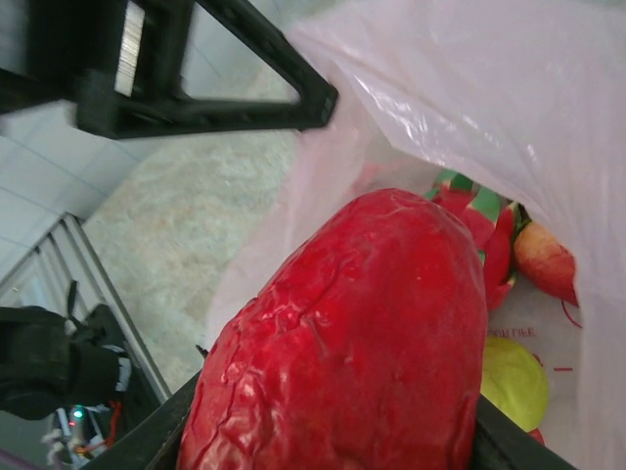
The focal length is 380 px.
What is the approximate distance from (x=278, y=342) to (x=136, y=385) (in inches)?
16.83

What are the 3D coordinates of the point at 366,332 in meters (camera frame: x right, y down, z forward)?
(0.008, 0.016, 0.063)

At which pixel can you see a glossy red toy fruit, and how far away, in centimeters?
[352,343], 6.2 centimeters

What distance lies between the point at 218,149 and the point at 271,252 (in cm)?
19.6

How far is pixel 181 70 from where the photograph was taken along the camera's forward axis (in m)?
0.135

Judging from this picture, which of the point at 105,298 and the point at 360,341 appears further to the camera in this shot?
the point at 105,298

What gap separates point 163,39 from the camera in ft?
0.408

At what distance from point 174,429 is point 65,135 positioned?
2.065 ft

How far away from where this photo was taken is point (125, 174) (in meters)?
0.648

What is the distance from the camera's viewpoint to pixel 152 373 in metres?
0.421

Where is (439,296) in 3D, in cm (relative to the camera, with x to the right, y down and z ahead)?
(2.3, 1.1, 7.0)

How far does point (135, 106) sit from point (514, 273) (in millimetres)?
284

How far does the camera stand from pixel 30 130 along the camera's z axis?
524 mm

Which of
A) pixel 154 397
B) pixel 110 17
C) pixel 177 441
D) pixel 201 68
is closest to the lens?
pixel 177 441

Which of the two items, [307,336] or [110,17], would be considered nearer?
[307,336]

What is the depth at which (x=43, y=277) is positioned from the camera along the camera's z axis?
57.4cm

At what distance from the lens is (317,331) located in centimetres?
6.2

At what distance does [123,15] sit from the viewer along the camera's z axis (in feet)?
0.370
